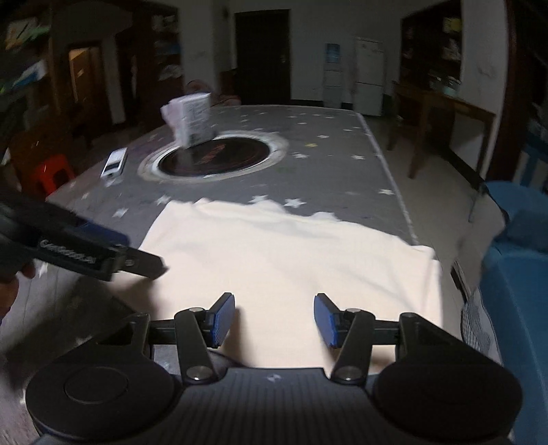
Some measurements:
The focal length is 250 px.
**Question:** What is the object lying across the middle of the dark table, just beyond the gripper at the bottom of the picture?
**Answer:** It is a piece of white cloth.

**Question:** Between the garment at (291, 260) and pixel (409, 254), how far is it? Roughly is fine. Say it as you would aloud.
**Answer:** Four inches.

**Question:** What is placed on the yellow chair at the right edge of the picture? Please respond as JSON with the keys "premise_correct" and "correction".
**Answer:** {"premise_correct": false, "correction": "The chair at the right edge is blue, not yellow."}

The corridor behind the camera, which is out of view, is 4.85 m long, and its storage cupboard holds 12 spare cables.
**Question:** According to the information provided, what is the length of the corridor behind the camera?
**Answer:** 4.85 m.

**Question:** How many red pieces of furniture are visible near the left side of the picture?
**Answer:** One.

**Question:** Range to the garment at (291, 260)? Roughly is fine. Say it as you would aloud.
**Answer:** Eight inches.

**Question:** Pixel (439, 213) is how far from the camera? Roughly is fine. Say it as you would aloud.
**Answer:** Sixty inches.

